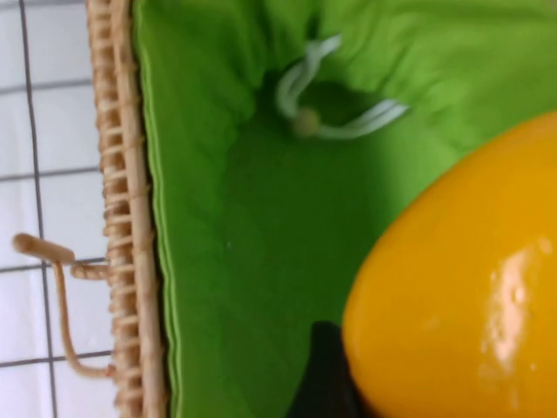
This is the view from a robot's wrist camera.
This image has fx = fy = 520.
Between the glossy fruit at (461,288) and the white drawstring at (348,131), which is nearer the lens? I'd say the glossy fruit.
is point (378,189) further away than 0.6 m from cam
Return a boolean. False
How far away does point (419,258) sit from the point where this was shot? A rough figure will do. 0.09 m from the camera.
What is the direct line distance between point (507,239) and the white drawstring at (348,131)? A rough figure will do. It comes to 0.18 m.
Give the depth of point (43,163) relative to the camera. A rough figure will do. Approximately 0.27 m.
From this vantage point, how far off is point (507,239)? A rough figure will do. Around 0.08 m.
